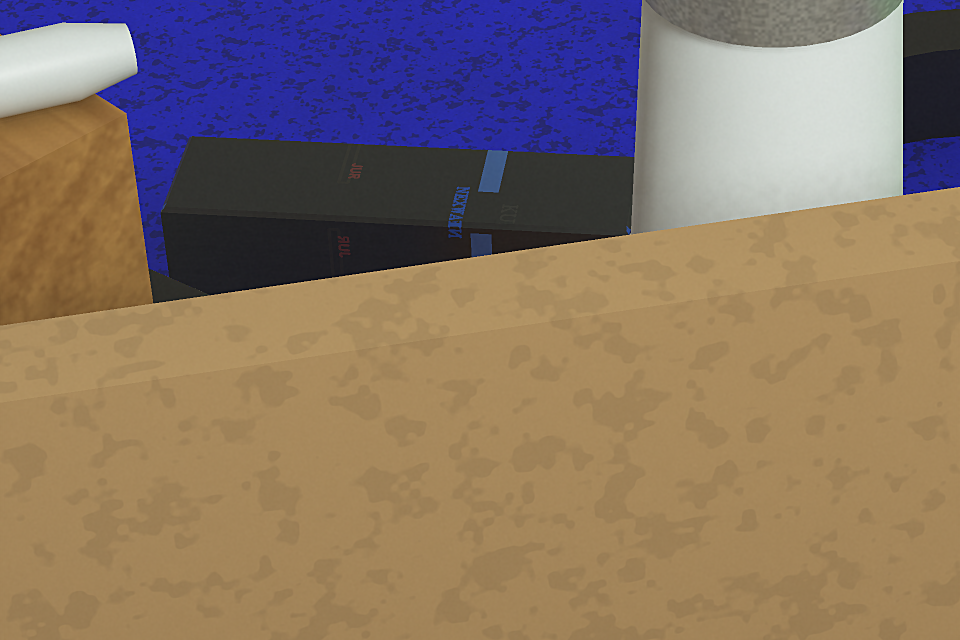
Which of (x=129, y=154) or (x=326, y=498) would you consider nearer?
(x=326, y=498)

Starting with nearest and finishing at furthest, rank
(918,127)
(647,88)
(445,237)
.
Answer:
(647,88)
(445,237)
(918,127)

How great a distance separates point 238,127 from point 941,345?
427 mm

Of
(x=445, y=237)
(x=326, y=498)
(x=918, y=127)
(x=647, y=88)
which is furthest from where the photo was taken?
(x=918, y=127)

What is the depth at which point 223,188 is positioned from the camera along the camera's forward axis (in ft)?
1.764

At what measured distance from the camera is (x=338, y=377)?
25.4 cm

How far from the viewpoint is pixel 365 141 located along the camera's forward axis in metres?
0.671

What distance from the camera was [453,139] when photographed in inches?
26.38

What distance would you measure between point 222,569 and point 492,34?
45.0 cm

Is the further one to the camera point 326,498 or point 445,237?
point 445,237

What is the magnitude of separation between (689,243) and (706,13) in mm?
49

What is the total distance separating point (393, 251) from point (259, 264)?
2.6 cm

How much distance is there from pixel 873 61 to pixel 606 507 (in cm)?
6.8

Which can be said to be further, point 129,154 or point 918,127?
point 918,127

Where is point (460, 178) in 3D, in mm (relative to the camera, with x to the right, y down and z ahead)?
(-4, -26, 537)

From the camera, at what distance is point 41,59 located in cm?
32.3

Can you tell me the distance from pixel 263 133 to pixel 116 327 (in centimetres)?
42.1

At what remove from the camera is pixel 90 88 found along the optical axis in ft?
1.072

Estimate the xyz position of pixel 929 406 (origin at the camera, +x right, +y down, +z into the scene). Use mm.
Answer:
(42, 8, 269)

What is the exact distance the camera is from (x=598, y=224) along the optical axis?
52.4cm

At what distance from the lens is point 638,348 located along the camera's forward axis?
25.9 cm

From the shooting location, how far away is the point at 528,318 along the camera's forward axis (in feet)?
0.837

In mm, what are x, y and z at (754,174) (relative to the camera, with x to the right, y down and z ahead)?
(30, -16, 314)
